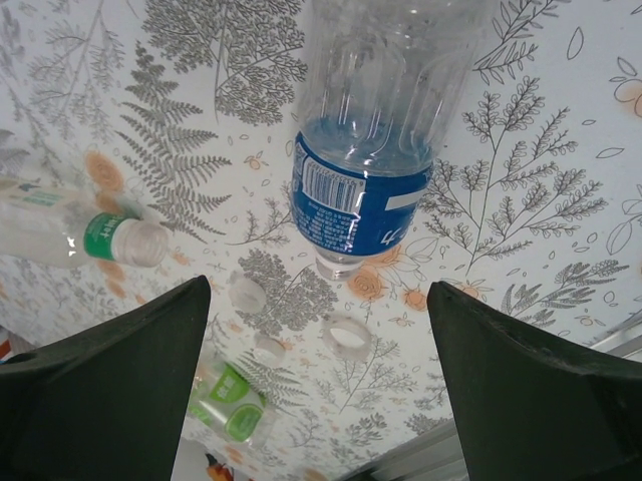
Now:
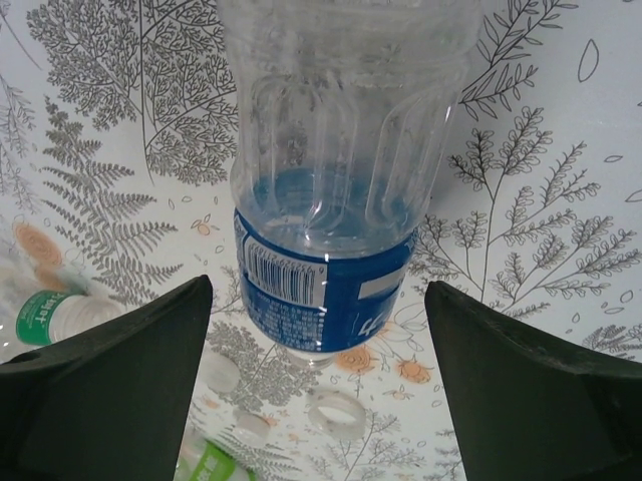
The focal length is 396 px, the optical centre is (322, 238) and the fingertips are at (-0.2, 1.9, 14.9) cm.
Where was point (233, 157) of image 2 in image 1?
[289, 103]
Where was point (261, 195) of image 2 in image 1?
[325, 122]
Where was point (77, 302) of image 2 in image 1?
[133, 224]
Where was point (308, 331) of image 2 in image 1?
[344, 234]
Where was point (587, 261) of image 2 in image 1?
[564, 206]
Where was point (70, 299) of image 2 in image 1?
[127, 221]
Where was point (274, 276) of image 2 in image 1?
[325, 187]
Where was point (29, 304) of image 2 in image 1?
[94, 221]
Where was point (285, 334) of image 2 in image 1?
[325, 236]
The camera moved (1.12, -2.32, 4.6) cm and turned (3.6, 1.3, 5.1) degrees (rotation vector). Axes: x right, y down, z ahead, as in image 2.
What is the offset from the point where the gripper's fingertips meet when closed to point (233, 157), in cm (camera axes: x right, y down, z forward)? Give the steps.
Same point in image 1: (289, 103)
Lens distortion: small
With the camera's turn undone = (289, 103) rotated by (-3.6, -1.3, -5.1) degrees = (270, 134)
Disparity in x = 270 − 233 = 37 px
Pixels from centre = 270 − 322 = -52 px
Depth = (focal length × move right − pixels from centre × move ahead) / disparity = (396 × 1.12 − (-52) × 4.6) / 37 = (443.52 − (-239.2)) / 37 = 682.72 / 37 = 18.5 cm
Right of the camera = (x − centre x) × depth / focal length = (233 − 322) × 18.5 / 396 = -4.2 cm
Down from the camera = (y − centre y) × depth / focal length = (157 − 238) × 18.5 / 396 = -3.8 cm
From the fingertips = (right, down, depth) − fingertips = (-4.2, -3.8, 18.5) − (-0.2, 1.9, 14.9) = (-4.0, -5.7, 3.6) cm
Between the fingers? no
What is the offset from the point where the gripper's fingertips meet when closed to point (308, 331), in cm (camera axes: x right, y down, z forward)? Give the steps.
Same point in image 1: (344, 234)
Lens distortion: small
With the camera's turn undone = (344, 234) rotated by (-3.6, -1.3, -5.1) degrees = (336, 257)
Disparity in y = 257 − 331 = -74 px
Pixels from centre = 257 − 238 = 19 px
Depth = (focal length × move down − pixels from centre × move ahead) / disparity = (396 × (-2.32) − 19 × 4.6) / (-74) = (-918.72 − 87.4) / (-74) = -1006.12 / (-74) = 13.6 cm
Right of the camera = (x − centre x) × depth / focal length = (308 − 322) × 13.6 / 396 = -0.5 cm
Down from the camera = (y − centre y) × depth / focal length = (331 − 238) × 13.6 / 396 = 3.2 cm
From the fingertips = (right, down, depth) − fingertips = (-0.5, 3.2, 13.6) − (-0.2, 1.9, 14.9) = (-0.3, 1.3, -1.3) cm
Between the fingers? yes
